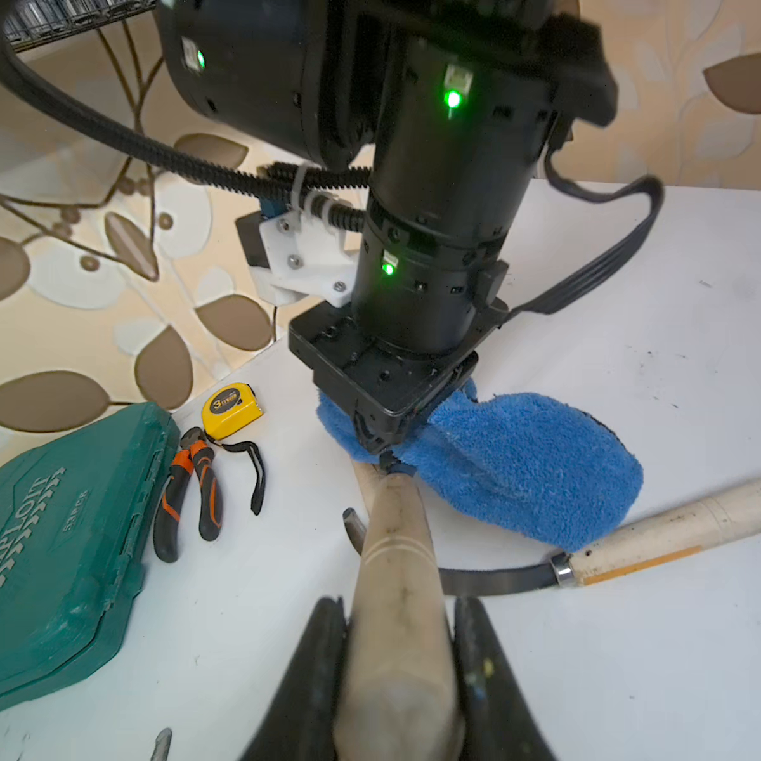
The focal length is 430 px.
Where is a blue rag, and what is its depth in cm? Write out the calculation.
Pixel: (521, 461)
Edge pixels: (495, 524), (545, 397)
Size in the image = sqrt((545 - 495)^2 + (524 - 397)^2) = 136 px
Physical size: about 6.6 cm
Depth = focal length * physical size / size in the image = 430 * 6.6 / 136 = 20.9 cm
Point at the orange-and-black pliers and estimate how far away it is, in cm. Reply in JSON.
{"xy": [195, 458], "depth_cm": 41.6}
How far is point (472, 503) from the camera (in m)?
0.215
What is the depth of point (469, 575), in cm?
26.5
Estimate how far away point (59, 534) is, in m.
0.340
